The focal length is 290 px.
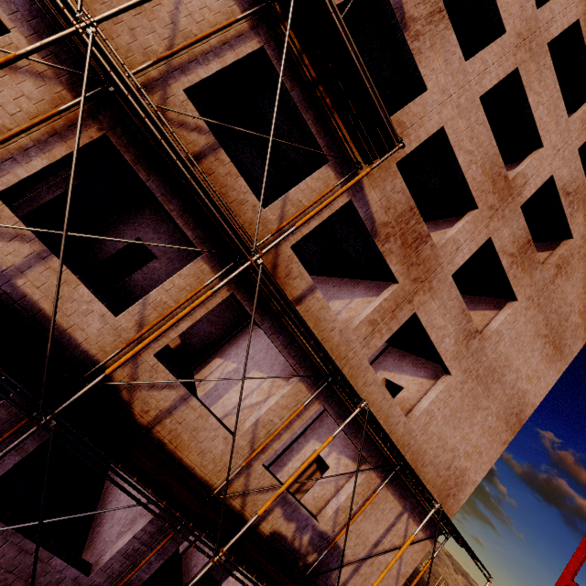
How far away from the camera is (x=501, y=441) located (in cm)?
1127

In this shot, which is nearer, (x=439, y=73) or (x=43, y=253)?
(x=43, y=253)

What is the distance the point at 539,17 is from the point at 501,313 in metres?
10.2

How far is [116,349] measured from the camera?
6121 millimetres

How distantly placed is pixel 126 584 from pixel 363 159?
11445 mm

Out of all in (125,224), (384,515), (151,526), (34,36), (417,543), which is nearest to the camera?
(34,36)

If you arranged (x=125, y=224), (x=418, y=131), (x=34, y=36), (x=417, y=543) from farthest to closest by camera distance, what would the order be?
(x=125, y=224) → (x=417, y=543) → (x=418, y=131) → (x=34, y=36)

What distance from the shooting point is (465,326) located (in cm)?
996

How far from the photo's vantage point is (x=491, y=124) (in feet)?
39.1

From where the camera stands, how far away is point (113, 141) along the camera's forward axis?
5.78 meters

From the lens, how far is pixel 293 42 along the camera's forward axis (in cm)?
667

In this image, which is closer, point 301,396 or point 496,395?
point 301,396

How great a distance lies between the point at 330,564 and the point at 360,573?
4.25 feet

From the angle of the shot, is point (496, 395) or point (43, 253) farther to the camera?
point (496, 395)

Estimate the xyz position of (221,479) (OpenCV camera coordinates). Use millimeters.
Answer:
(-1772, 4593, 7223)

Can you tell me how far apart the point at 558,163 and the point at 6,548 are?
62.9ft

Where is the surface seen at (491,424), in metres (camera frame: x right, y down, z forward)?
(7.41, 4.91, 10.95)

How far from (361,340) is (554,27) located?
512 inches

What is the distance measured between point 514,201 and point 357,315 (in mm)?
6958

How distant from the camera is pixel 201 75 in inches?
246

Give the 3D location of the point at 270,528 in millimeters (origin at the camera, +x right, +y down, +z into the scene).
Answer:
(-602, 6327, 7863)

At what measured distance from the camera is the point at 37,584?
5.97 metres

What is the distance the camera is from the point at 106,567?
21.1ft
